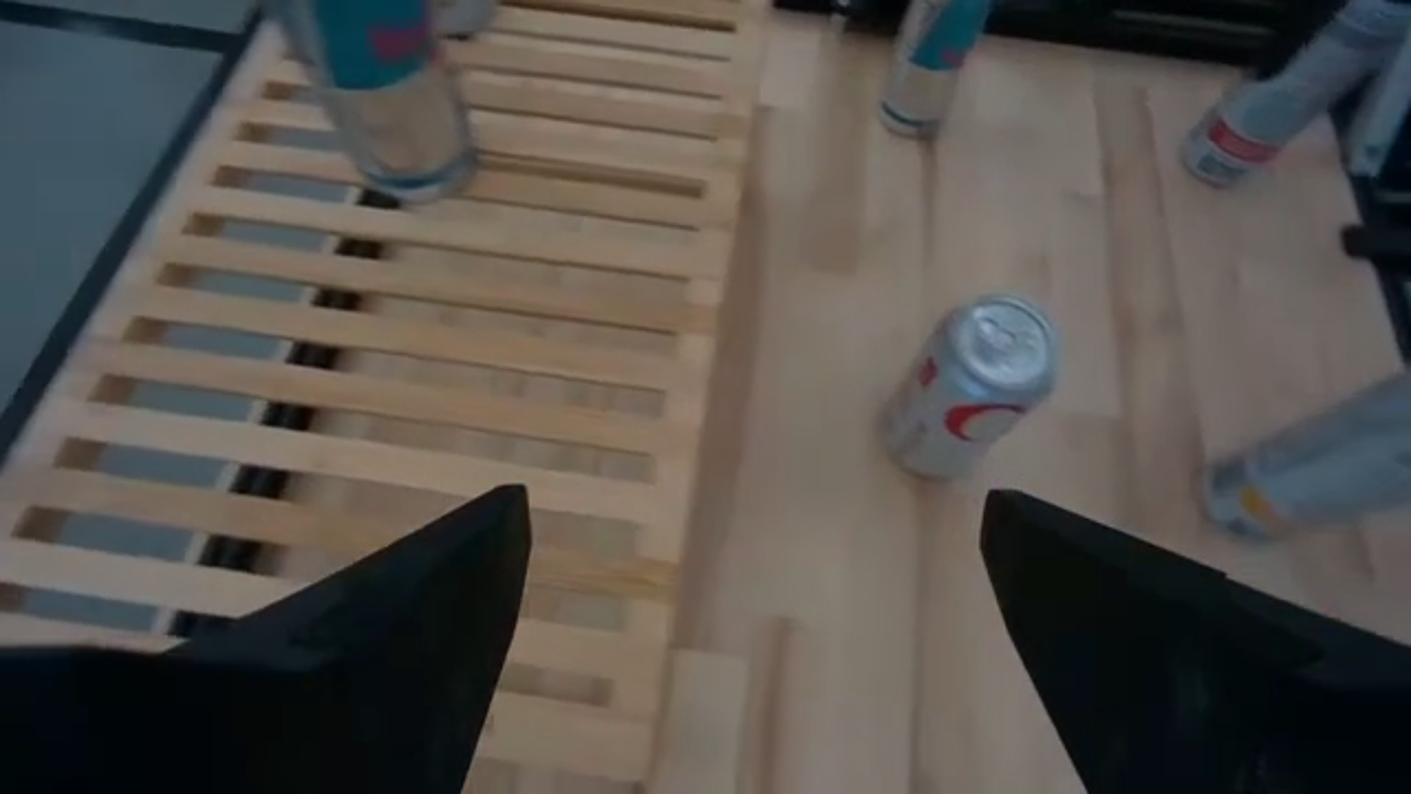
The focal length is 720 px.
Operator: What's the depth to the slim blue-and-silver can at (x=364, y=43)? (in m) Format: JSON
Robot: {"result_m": 0.243}
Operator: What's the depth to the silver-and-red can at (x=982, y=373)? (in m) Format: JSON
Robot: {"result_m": 0.343}
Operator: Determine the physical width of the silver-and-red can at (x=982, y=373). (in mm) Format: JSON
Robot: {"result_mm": 59}
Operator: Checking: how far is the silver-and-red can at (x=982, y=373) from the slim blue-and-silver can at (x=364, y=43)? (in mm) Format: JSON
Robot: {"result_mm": 290}
